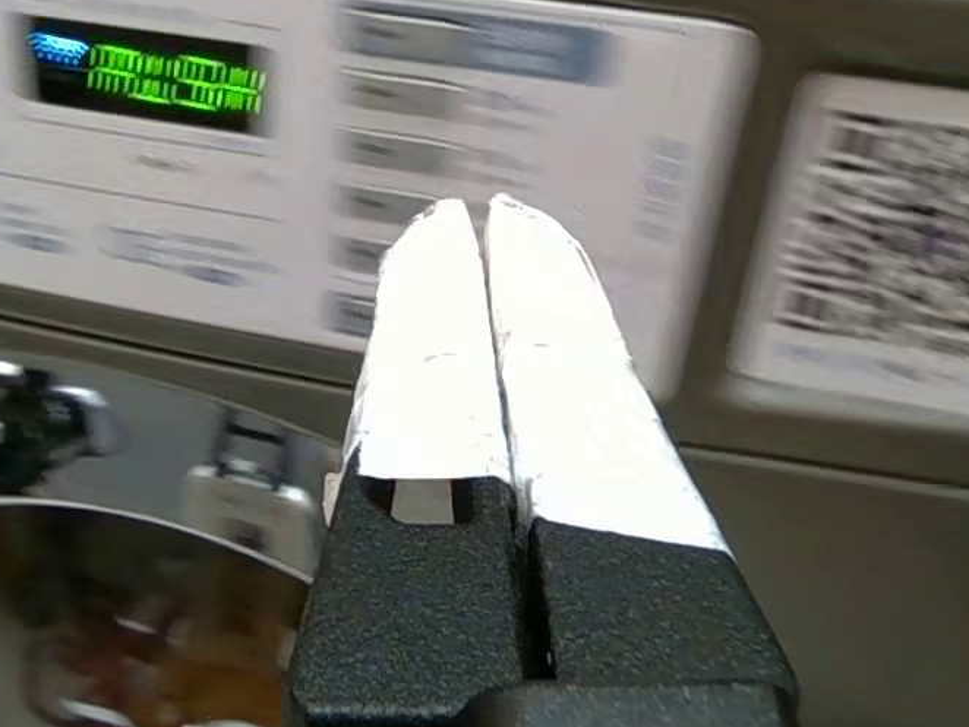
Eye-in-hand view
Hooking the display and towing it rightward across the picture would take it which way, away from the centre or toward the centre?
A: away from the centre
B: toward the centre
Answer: B
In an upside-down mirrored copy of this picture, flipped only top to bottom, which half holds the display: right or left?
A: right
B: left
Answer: B
